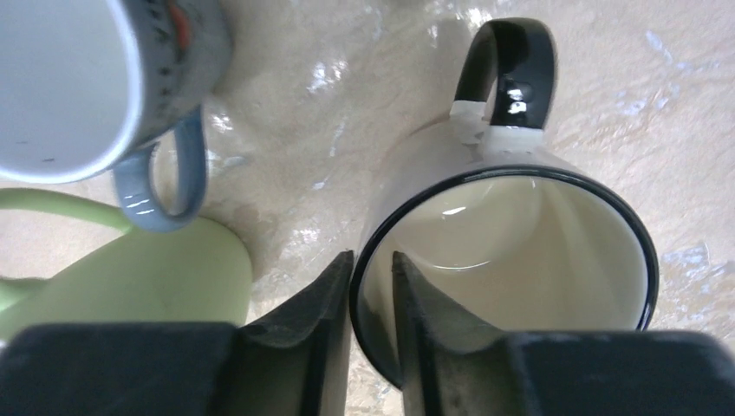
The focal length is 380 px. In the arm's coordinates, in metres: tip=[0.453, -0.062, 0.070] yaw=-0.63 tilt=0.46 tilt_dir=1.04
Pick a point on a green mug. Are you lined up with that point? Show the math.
Green mug: pixel (172, 276)
Where the gripper would land: (369, 279)
Offset right in the picture: about -0.077 m
Offset up in the picture: about 0.002 m
Picture right, in the arm's axes = (cos(yaw), sin(yaw)) = (cos(-0.63), sin(-0.63)) = (0.808, -0.589)
Picture up, in the arm's axes = (-sin(yaw), cos(yaw)) = (0.589, 0.808)
Move = offset right * picture right + offset up * picture up = -0.077 * (0.808, -0.589) + 0.002 * (0.589, 0.808) = (-0.061, 0.047) m
New position = tip + move = (0.453, -0.062) + (-0.061, 0.047) = (0.392, -0.015) m
Distance to move = sqrt((-0.061)^2 + 0.047^2) = 0.077 m
Lined up (within 0.02 m)? 0.077 >= 0.02, so no
